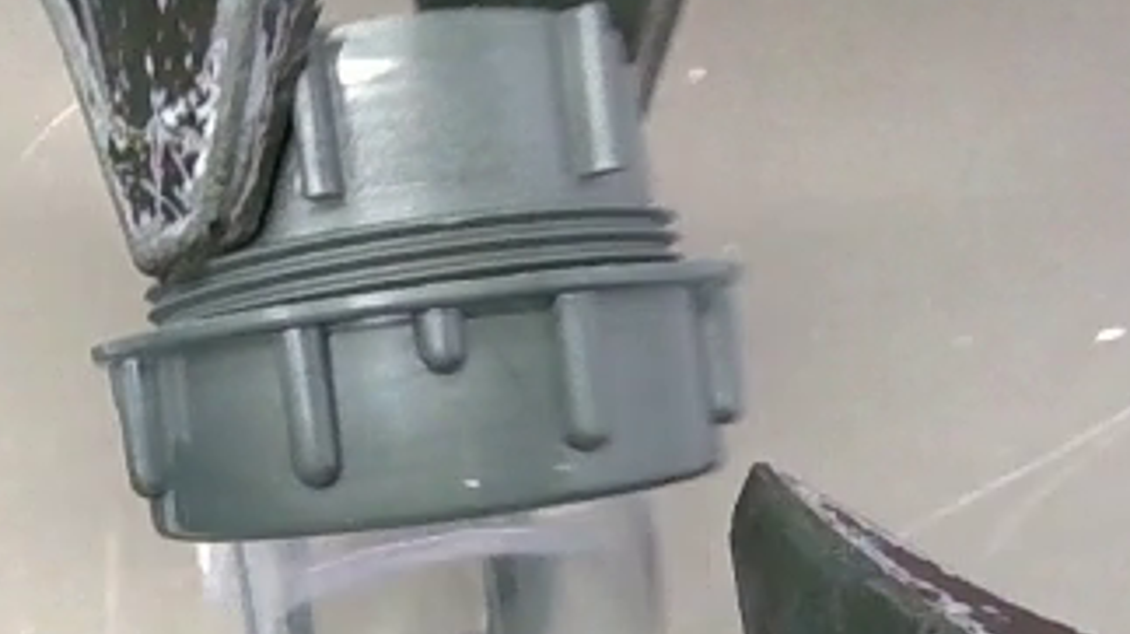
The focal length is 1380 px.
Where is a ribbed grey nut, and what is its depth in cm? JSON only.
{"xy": [460, 327], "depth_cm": 11.8}
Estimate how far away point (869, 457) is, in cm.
42.9
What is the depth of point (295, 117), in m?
0.124
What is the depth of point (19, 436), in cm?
40.9
